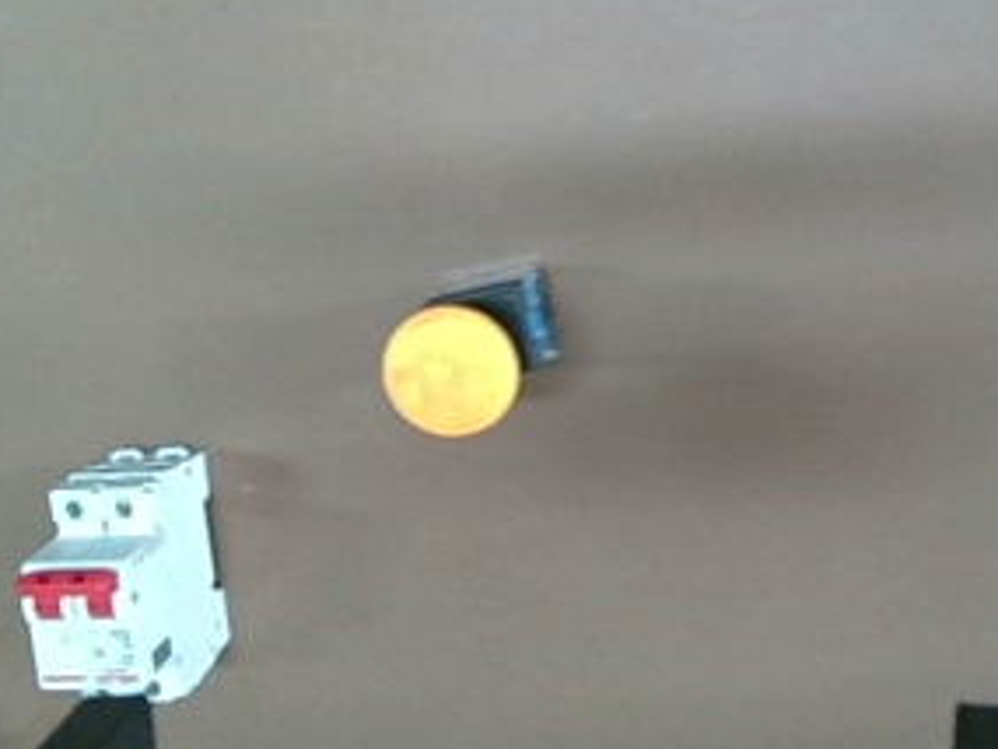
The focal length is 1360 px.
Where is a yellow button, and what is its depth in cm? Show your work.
Pixel: (449, 362)
Edges: (383, 371), (520, 371)
Apparent span = 520 − 383 = 137 px
True span ≈ 4.0 cm
Distance from the camera = focal length × true span / apparent span = 1360 × 4.0 / 137 = 39.7 cm
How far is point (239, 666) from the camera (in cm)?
49.9
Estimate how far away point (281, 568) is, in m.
0.490
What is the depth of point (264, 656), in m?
0.497
